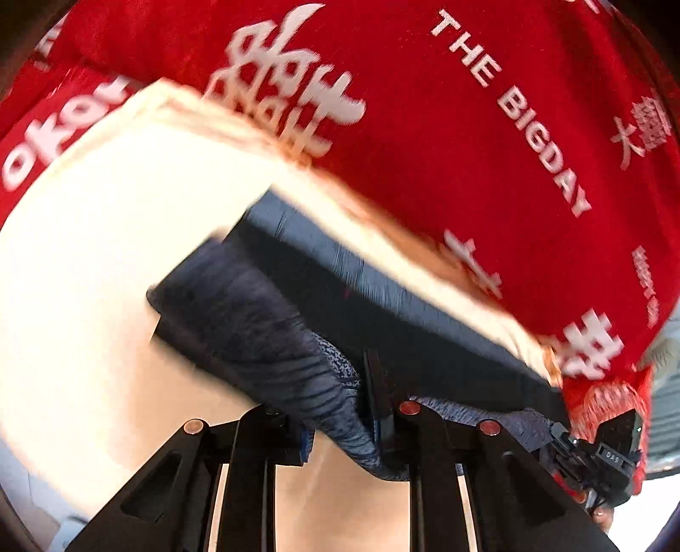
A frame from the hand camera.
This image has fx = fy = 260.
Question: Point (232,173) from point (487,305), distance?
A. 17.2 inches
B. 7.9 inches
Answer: A. 17.2 inches

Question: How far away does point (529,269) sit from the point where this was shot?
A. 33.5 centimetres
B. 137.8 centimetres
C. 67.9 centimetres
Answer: A. 33.5 centimetres

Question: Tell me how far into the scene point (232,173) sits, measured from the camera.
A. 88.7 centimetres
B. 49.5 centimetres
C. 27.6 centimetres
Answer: C. 27.6 centimetres

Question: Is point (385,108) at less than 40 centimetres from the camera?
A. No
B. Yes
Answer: B. Yes

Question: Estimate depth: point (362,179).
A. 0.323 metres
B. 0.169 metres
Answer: A. 0.323 metres

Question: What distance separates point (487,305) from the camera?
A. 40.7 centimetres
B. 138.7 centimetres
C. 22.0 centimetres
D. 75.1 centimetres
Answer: A. 40.7 centimetres

